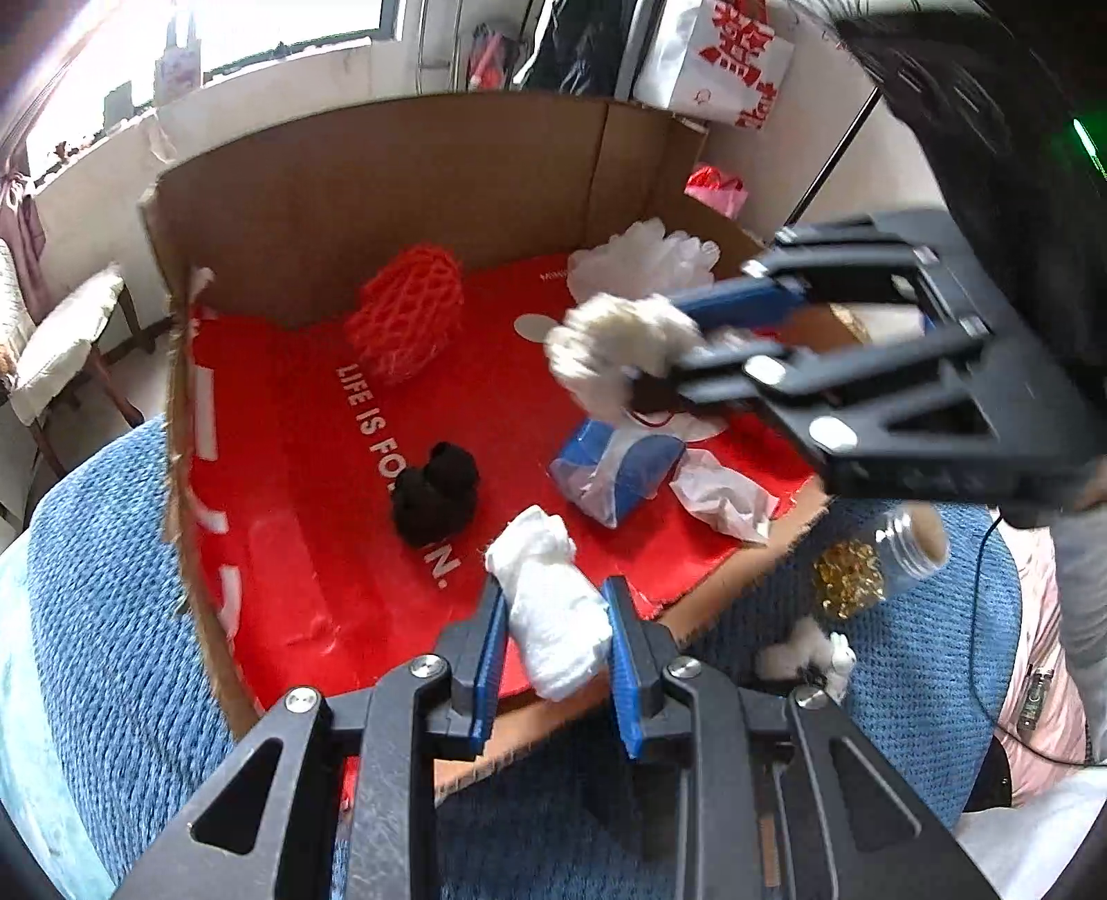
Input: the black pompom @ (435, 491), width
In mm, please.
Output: Maybe 41 mm.
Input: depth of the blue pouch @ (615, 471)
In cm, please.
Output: Close to 18.4 cm.
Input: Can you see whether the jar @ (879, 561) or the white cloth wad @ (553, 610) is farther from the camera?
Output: The jar, it's more distant.
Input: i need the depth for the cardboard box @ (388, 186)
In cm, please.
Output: Roughly 18.8 cm.
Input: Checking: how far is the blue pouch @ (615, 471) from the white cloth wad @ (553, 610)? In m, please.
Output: Close to 0.090 m.
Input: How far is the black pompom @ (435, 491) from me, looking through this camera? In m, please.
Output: Roughly 0.159 m.
